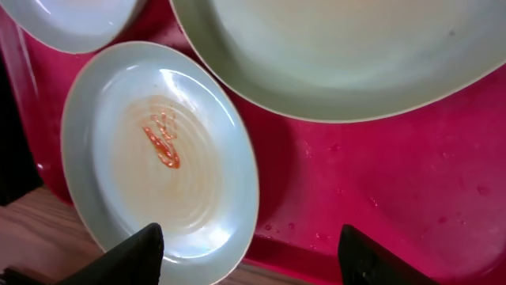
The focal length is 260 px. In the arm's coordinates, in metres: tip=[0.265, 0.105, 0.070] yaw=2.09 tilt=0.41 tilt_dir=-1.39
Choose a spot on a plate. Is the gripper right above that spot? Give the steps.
Plate: pixel (159, 158)
Going straight down, the gripper lands at: (298, 162)
Error right in the picture ~ -0.109 m
Error up in the picture ~ -0.011 m
Picture right, in the arm's axes = (cos(yaw), sin(yaw)) = (cos(2.09), sin(2.09)) = (-0.496, 0.868)
Picture up, in the arm's axes = (-sin(yaw), cos(yaw)) = (-0.868, -0.496)
Move = error right * picture right + error up * picture up = -0.109 * (-0.496, 0.868) + (-0.011) * (-0.868, -0.496) = (0.064, -0.089) m
New position = tip + move = (0.265, 0.105) + (0.064, -0.089) = (0.329, 0.016) m
Distance to move = sqrt(0.064**2 + (-0.089)**2) = 0.110 m
Lined up (within 0.02 m)? 0.110 >= 0.02, so no
